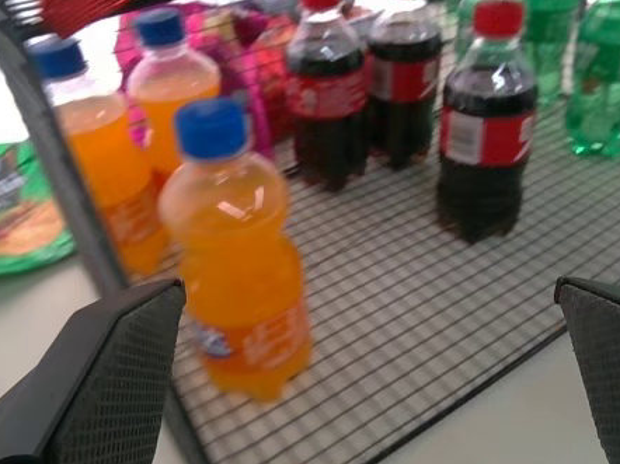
[request] Where along the depth axis is the surface at column 250, row 232, counting from the camera? No need to be exact.
[reply] 23 centimetres
[request] Where along the depth axis is the surface at column 94, row 118, counting from the camera? No need to be exact.
[reply] 32 centimetres
[request] Where along the depth axis is the surface at column 505, row 418, counting from the camera? No need to be exact.
[reply] 27 centimetres
[request] Where along the depth axis is the surface at column 150, row 412, counting from the camera? No need to be exact.
[reply] 9 centimetres
[request] Where along the depth axis is the surface at column 553, row 93, counting from the camera? No need to be exact.
[reply] 53 centimetres
[request] Where along the depth axis is the surface at column 476, row 170, counting from the camera? No need to be exact.
[reply] 35 centimetres
